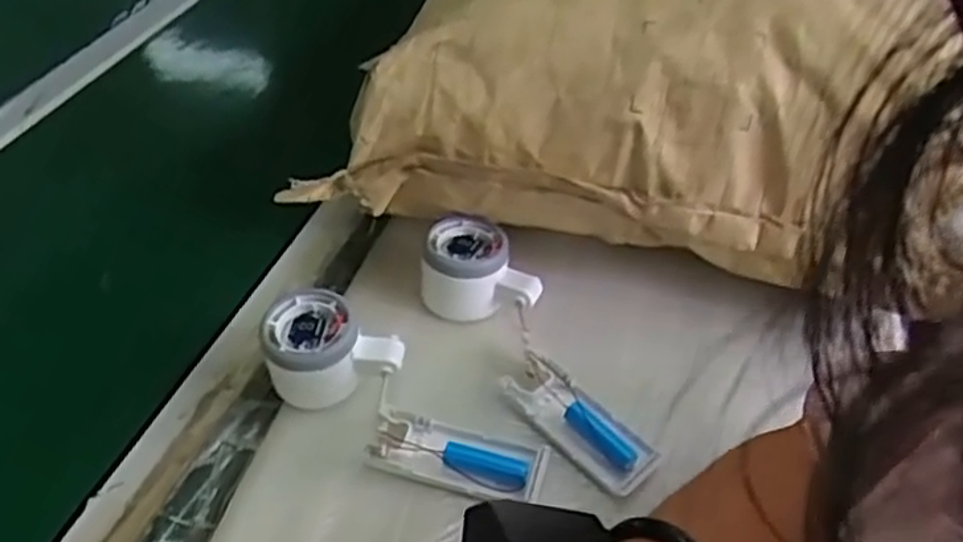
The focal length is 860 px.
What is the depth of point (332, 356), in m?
0.517
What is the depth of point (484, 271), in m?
0.575
